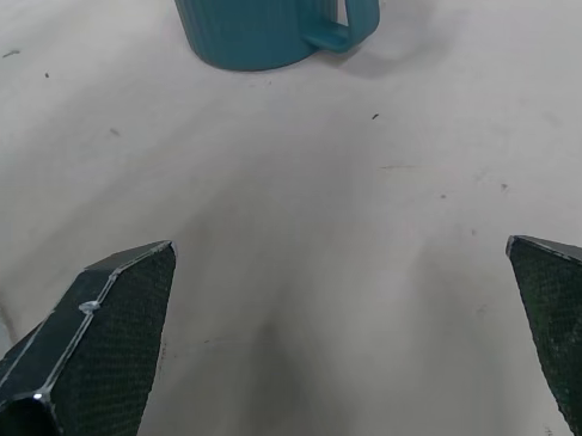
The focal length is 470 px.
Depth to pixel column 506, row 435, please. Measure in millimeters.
101 mm

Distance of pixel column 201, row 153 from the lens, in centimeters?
17.0 cm

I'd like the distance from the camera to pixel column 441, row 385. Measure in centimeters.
11.0 cm

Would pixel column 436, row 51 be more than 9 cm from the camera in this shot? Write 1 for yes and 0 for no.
1

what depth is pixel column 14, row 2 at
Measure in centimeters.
26.2 cm

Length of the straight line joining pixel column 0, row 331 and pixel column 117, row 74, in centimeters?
12.1 cm

